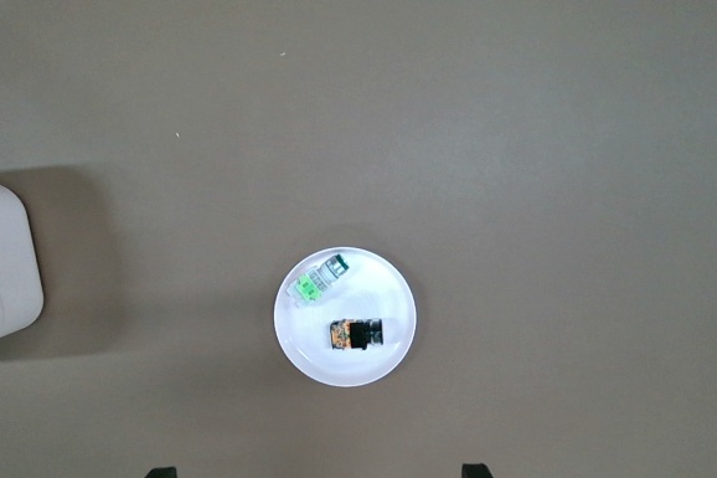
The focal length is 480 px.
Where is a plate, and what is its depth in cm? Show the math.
Pixel: (371, 291)
Edges: (295, 266), (395, 367)
Size in the image = sqrt((395 - 295)^2 + (367 - 266)^2) = 142 px
True size: about 18.5 cm
Depth = focal length * true size / size in the image = 480 * 18.5 / 142 = 62.5 cm
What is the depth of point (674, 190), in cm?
58.4
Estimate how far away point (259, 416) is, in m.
0.673
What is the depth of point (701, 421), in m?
0.631
